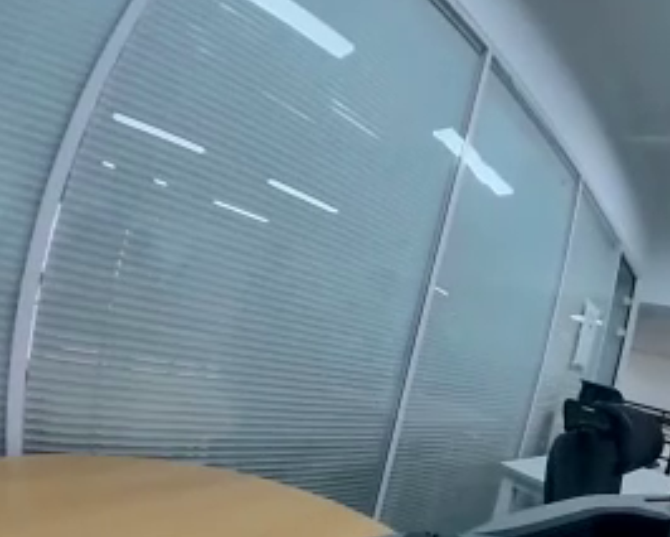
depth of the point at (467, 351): 4.9 ft
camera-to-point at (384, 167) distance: 4.0 ft
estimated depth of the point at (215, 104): 3.0 ft
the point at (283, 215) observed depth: 3.4 ft
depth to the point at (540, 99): 5.8 ft
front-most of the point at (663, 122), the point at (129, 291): the point at (129, 291)
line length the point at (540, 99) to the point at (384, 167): 3.9 ft
